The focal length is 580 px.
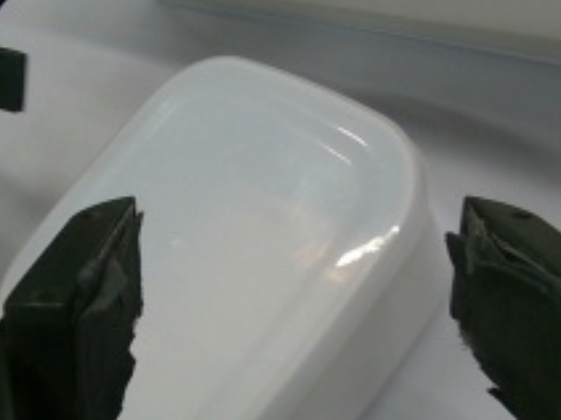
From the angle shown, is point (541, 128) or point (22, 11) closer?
point (541, 128)

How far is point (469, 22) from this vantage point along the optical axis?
8.84 inches

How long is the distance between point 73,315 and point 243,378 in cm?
7.8

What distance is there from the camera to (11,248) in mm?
303

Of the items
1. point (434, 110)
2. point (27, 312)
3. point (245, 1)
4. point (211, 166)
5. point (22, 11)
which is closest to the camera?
point (27, 312)

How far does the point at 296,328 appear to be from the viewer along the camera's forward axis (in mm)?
139

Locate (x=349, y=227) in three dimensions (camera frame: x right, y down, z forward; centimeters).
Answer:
(1.7, 0.4, 14.5)

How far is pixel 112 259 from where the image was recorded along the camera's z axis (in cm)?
8.2

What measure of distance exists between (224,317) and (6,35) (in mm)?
369

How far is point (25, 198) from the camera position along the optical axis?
1.046 ft

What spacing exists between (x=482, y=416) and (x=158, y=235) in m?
0.11

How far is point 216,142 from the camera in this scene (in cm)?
18.0

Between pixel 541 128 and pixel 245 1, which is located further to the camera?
pixel 245 1

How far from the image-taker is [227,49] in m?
0.30

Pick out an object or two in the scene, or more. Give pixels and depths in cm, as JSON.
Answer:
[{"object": "box", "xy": [243, 288], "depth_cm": 15.1}]

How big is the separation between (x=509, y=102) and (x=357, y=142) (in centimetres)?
9.3

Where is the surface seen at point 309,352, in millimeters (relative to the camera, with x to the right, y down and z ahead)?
(7, 33, 137)

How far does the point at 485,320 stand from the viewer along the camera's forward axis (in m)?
0.09
